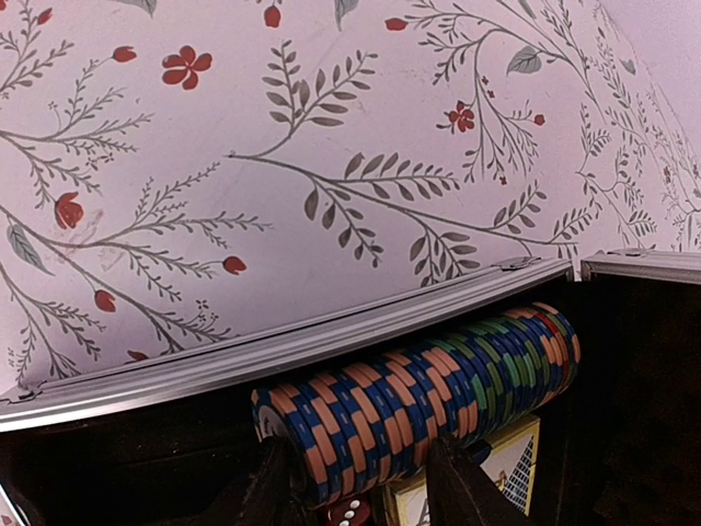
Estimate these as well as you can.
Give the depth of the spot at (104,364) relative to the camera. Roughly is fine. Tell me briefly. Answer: About 0.10 m from the camera.
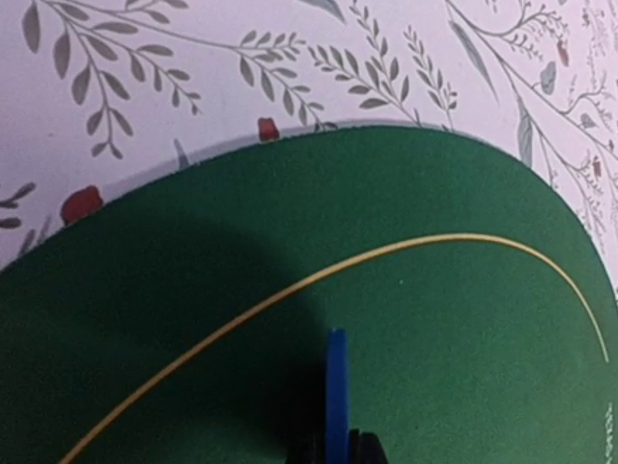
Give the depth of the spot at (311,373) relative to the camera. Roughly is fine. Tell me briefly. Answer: About 0.12 m from the camera.
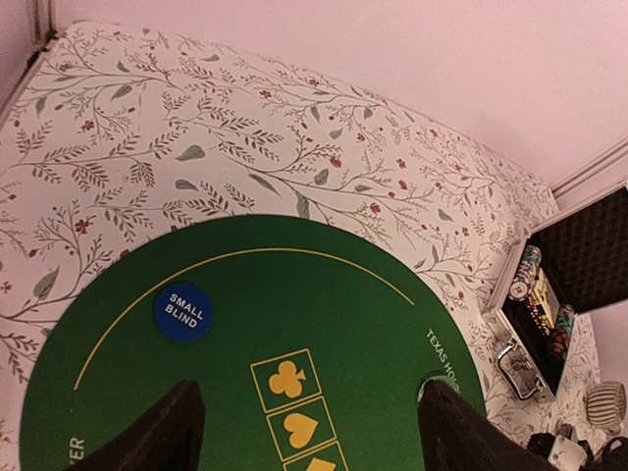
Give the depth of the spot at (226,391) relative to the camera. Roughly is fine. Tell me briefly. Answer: About 0.24 m from the camera.
